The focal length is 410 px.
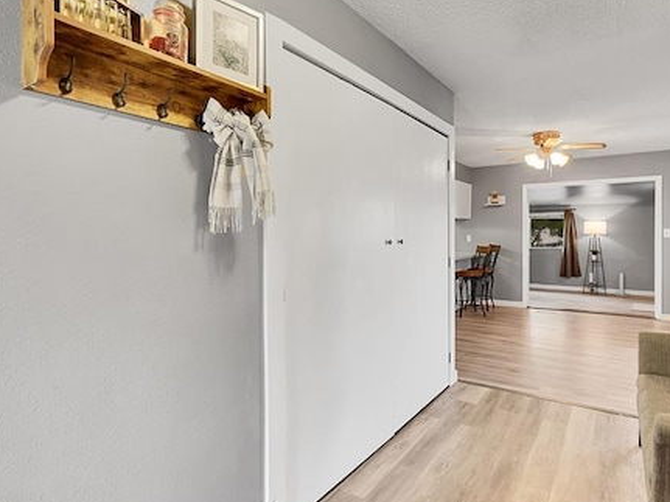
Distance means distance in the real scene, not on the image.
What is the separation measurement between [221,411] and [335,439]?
0.75m

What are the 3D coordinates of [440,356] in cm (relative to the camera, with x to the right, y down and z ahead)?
(83, 81, 312)

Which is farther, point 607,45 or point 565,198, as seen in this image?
point 565,198

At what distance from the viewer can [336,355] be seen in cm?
207

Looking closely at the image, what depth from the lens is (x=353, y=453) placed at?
87.0 inches

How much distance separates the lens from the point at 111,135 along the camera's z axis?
124 cm

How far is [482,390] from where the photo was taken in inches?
124

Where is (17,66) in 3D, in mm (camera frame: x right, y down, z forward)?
(-727, -436, 1061)

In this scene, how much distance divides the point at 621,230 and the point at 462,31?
305 inches

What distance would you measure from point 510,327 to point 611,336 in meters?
1.17

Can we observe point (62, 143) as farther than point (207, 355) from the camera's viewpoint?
No

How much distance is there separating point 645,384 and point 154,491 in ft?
7.11

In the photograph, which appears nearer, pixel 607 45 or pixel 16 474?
pixel 16 474

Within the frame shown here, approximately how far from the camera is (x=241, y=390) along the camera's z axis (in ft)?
5.34

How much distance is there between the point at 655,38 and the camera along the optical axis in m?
2.19

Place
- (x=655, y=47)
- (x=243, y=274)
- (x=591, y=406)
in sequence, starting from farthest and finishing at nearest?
(x=591, y=406) > (x=655, y=47) > (x=243, y=274)

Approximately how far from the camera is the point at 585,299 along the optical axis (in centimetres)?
730

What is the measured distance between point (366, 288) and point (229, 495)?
3.59 feet

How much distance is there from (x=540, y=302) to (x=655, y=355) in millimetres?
5321

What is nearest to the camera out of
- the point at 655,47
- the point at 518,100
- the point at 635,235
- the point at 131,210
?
the point at 131,210

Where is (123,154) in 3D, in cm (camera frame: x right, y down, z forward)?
(-59, -28, 126)

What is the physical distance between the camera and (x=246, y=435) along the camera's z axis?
1653 mm

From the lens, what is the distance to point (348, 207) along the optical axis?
2.10 metres
